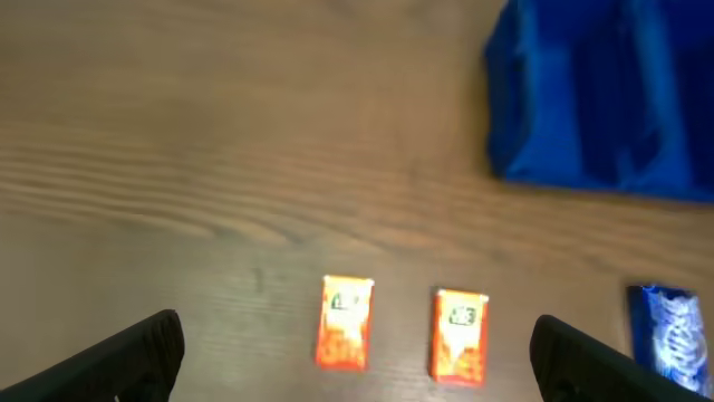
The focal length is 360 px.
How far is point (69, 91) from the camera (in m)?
0.311
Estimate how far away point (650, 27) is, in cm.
26.3
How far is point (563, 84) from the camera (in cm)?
34.2
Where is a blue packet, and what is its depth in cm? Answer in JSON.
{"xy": [665, 316], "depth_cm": 25.9}
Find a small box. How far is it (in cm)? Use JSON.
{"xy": [460, 340], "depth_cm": 25.9}
